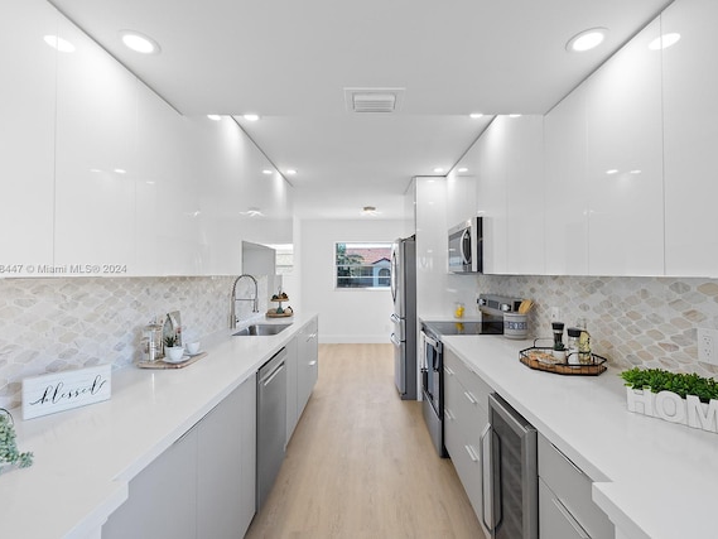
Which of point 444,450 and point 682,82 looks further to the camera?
point 444,450

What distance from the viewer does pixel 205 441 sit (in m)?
1.52

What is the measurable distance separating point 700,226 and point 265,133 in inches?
106

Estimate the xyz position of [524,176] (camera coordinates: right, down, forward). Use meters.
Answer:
(0.94, -0.53, 2.20)

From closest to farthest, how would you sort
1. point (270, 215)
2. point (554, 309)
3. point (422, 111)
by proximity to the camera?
1. point (422, 111)
2. point (554, 309)
3. point (270, 215)

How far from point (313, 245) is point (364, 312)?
1644 millimetres

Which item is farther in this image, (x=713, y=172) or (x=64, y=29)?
(x=64, y=29)

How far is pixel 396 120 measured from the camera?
8.84 feet

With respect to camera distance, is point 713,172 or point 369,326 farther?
point 369,326

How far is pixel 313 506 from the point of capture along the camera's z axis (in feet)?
7.74

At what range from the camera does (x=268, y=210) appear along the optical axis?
11.9 feet

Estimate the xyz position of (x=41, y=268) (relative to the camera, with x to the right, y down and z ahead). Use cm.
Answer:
(-90, 0, 114)

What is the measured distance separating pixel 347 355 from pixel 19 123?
19.1ft

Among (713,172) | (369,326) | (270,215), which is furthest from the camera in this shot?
(369,326)

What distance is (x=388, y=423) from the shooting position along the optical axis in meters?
3.61

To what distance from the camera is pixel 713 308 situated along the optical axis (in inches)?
52.0

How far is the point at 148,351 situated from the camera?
2.09 metres

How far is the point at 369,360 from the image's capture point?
616 centimetres

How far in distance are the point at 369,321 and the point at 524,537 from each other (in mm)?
6244

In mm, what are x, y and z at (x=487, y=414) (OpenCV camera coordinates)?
(620, 697, 1860)

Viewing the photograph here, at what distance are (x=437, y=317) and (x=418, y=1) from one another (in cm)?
317

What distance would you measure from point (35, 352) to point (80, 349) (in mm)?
229

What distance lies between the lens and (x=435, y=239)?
414 centimetres
